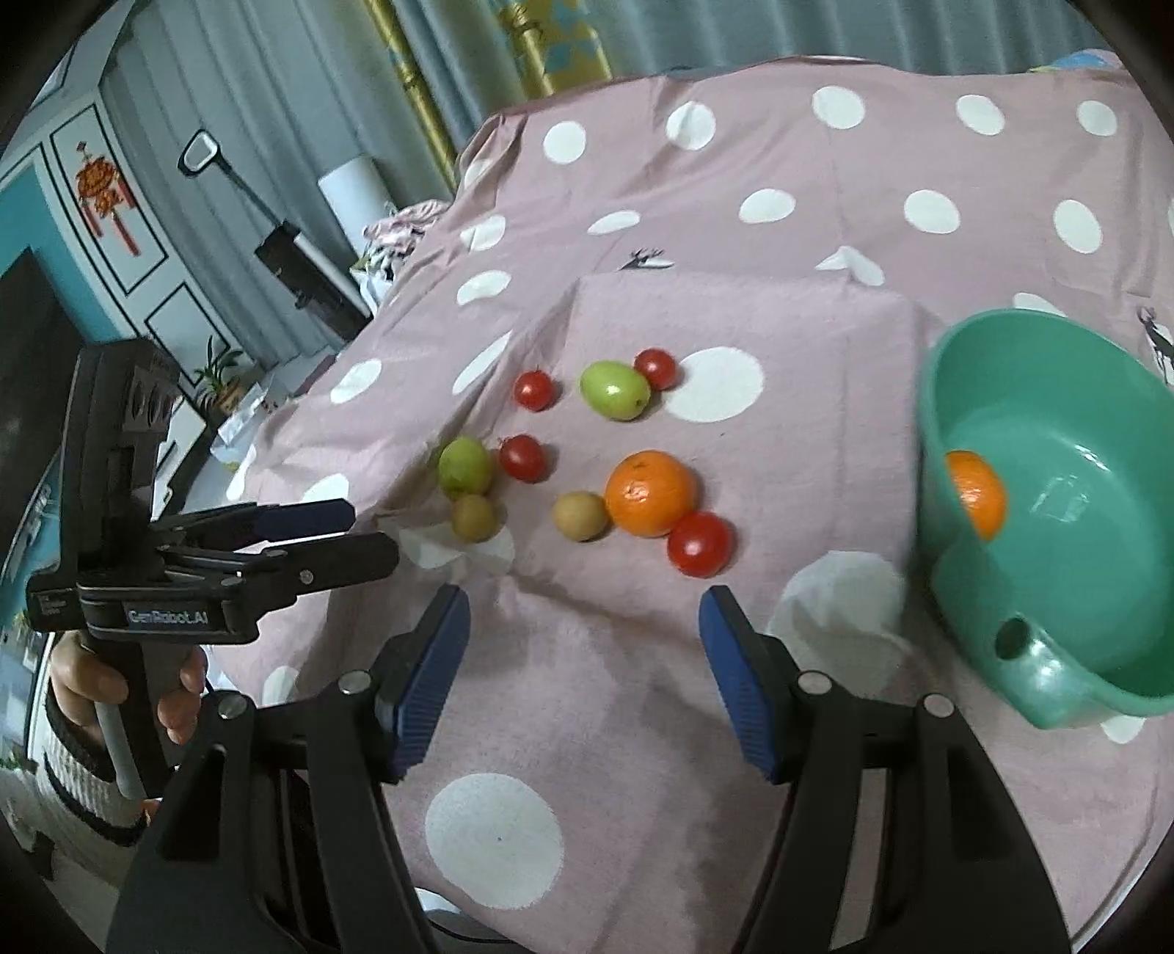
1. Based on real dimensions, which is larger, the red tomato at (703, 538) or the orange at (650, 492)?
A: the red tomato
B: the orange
B
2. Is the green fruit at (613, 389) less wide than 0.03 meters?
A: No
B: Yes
A
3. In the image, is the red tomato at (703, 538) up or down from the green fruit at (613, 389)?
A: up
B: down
B
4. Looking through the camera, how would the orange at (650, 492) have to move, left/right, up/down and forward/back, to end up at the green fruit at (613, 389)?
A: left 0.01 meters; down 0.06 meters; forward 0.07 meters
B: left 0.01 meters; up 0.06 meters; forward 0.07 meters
B
